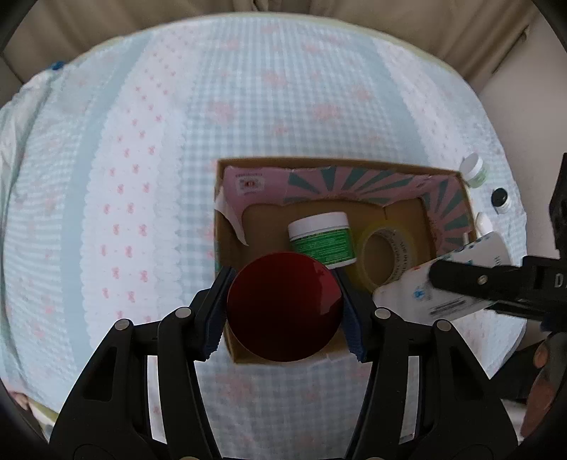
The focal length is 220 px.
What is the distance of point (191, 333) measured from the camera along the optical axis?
0.072 meters

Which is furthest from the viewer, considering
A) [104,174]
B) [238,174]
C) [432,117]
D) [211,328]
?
[432,117]

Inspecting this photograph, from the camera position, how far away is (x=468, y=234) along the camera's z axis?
21.4 centimetres

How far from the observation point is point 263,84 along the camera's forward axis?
12.48 inches

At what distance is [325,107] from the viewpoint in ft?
1.045

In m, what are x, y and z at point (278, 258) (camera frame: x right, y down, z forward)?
(-0.002, 0.018, 0.100)

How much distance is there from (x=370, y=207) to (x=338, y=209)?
48 millimetres

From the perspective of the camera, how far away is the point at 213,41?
34.2 centimetres

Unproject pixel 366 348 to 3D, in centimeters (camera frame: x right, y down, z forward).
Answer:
(3.1, 4.8, 6.5)

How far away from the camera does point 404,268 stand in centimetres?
26.2

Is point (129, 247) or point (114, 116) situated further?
point (114, 116)

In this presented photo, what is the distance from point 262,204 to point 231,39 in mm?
399

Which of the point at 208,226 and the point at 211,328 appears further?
the point at 208,226

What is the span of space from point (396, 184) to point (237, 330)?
0.228 m

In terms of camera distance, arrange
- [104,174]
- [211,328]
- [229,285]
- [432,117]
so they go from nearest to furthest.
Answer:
[211,328], [229,285], [104,174], [432,117]

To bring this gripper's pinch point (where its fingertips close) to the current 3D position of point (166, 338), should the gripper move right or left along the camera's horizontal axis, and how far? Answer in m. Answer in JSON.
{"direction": "left", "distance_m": 0.041}

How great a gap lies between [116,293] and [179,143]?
0.226 metres

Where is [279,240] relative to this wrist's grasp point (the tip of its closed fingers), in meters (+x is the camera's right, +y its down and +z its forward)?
(-0.003, -0.009, 0.126)

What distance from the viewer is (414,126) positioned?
340 millimetres

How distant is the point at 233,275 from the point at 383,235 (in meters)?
0.227

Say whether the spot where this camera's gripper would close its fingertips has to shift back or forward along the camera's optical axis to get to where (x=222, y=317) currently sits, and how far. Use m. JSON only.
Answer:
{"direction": "back", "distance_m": 0.036}

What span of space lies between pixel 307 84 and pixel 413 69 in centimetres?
35.4

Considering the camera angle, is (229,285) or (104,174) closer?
(229,285)

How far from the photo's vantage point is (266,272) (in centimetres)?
9.8

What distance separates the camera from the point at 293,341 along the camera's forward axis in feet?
0.301

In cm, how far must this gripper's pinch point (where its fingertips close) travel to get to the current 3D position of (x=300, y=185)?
11.6

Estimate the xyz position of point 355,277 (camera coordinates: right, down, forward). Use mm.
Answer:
(90, 71, 248)
